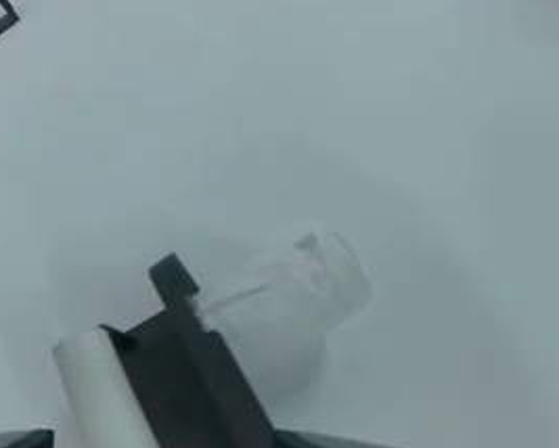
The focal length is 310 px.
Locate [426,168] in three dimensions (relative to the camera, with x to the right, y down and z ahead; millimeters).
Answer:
(145, -55, 325)

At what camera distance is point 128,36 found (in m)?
0.47

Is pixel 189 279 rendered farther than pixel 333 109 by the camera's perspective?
No

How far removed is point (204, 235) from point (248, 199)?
0.05 meters

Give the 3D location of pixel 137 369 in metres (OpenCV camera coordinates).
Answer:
(-0.112, 0.121, 0.224)

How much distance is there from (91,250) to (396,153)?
0.32 meters

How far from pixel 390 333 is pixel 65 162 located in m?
0.40

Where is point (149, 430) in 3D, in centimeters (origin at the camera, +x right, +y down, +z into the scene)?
(-6.7, 11.8, 14.6)

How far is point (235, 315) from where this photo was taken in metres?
0.18

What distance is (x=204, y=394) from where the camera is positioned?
0.720 ft

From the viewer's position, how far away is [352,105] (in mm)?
365

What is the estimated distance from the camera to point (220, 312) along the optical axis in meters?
0.17

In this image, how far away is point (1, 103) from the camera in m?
0.42

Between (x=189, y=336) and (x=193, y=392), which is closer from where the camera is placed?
(x=189, y=336)

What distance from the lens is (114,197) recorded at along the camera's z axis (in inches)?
12.05

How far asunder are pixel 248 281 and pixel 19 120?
0.47m

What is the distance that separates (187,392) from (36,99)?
0.51 meters

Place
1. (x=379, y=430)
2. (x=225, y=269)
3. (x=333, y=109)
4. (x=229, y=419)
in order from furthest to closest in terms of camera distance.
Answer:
(x=333, y=109) → (x=225, y=269) → (x=379, y=430) → (x=229, y=419)

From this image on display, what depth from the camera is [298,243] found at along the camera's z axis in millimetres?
207

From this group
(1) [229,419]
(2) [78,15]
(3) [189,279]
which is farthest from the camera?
(2) [78,15]

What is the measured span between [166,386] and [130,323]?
6.5 centimetres

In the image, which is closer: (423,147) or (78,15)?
(423,147)

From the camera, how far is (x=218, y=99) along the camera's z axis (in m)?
0.37
